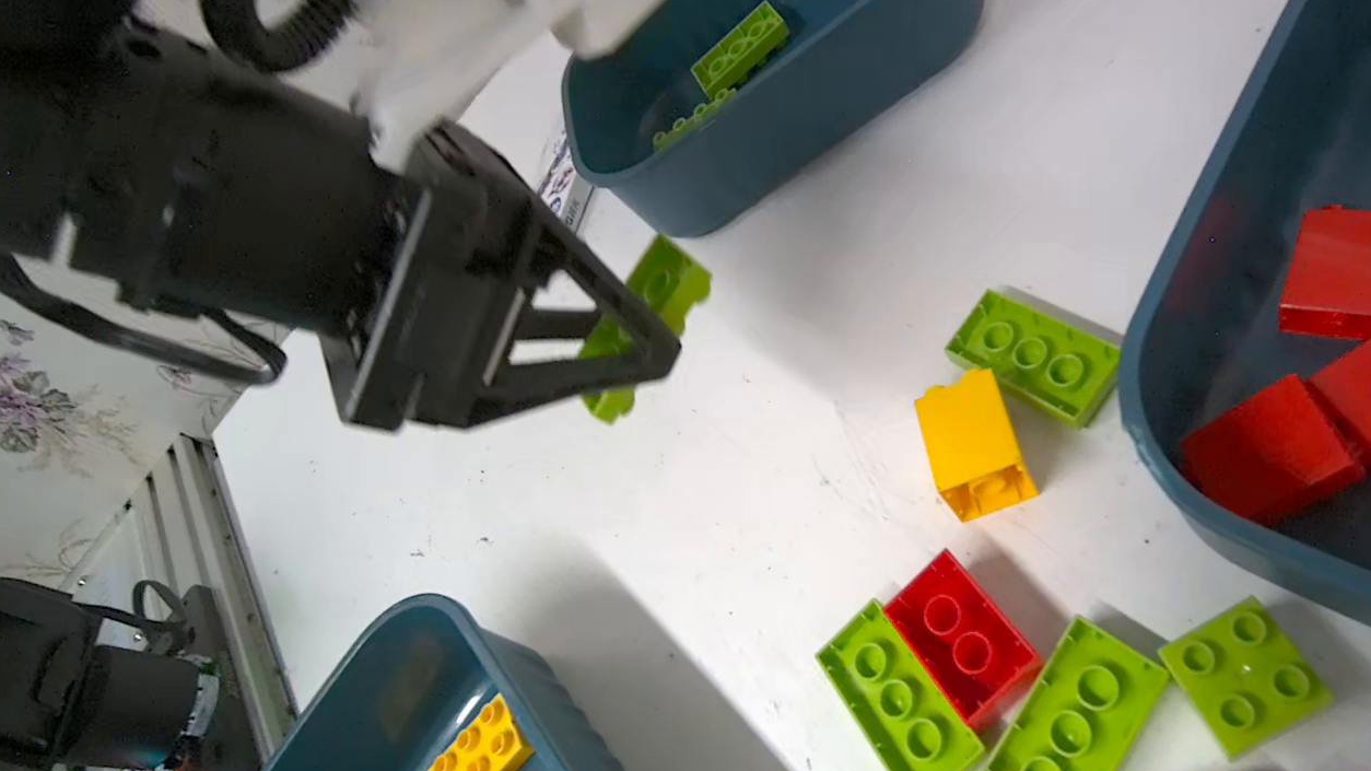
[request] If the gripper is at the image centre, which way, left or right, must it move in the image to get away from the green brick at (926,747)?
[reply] left
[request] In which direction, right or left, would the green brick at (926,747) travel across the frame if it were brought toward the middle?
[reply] left
